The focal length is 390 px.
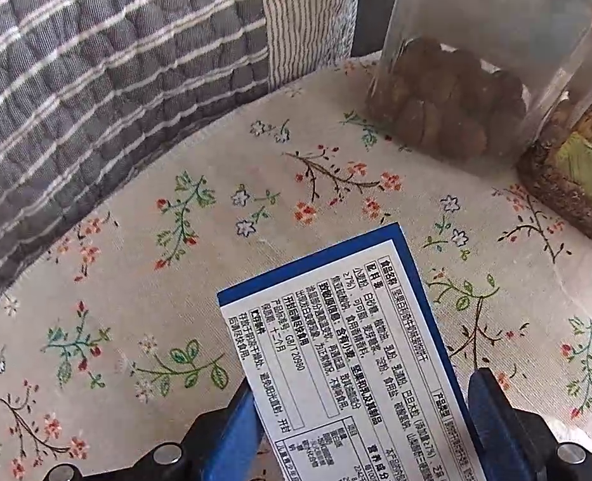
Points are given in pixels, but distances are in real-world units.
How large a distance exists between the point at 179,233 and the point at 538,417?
0.532 ft

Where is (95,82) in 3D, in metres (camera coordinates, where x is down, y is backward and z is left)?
(-0.079, -0.166, 0.102)

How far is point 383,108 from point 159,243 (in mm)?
139

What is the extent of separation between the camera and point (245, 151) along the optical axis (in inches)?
7.83

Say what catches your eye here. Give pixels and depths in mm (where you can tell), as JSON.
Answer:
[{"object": "floral tablecloth", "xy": [124, 318], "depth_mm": 164}, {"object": "grey quilted cushion", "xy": [61, 70]}, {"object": "blue-and-white food box", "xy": [353, 368], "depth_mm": 99}]

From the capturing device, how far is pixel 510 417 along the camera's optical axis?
7.6 centimetres

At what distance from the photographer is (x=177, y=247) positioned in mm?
178

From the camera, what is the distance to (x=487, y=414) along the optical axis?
0.08m

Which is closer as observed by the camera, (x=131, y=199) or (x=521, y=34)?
(x=521, y=34)

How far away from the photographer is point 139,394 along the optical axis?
0.15 meters

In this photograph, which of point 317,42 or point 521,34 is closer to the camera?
point 521,34

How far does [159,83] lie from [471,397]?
0.685 ft

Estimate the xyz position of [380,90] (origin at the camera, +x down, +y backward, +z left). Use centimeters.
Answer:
(-8.8, -21.3, -4.6)

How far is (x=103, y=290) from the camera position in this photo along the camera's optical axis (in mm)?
170

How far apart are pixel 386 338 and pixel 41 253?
0.18m

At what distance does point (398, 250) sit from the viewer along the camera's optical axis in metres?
0.10

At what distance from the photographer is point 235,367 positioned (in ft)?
0.51

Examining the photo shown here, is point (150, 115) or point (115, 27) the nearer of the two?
point (115, 27)
